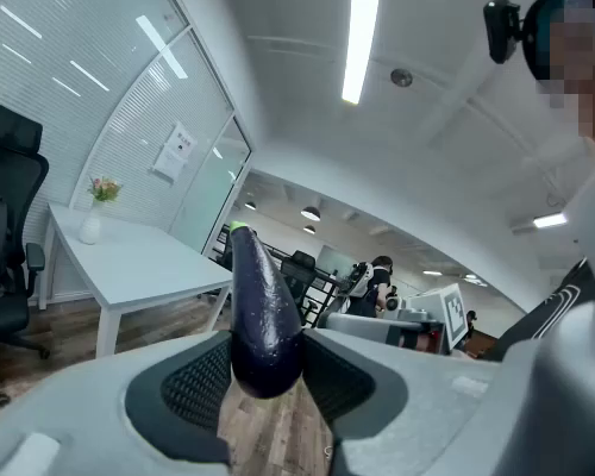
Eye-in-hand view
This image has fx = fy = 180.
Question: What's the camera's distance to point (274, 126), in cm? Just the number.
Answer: 306.2

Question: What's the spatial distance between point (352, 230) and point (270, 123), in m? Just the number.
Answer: 3.623

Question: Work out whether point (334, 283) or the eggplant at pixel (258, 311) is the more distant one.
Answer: point (334, 283)

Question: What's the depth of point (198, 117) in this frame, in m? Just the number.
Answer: 1.406

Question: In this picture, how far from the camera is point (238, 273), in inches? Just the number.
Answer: 4.4

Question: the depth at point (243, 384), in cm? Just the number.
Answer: 8.0

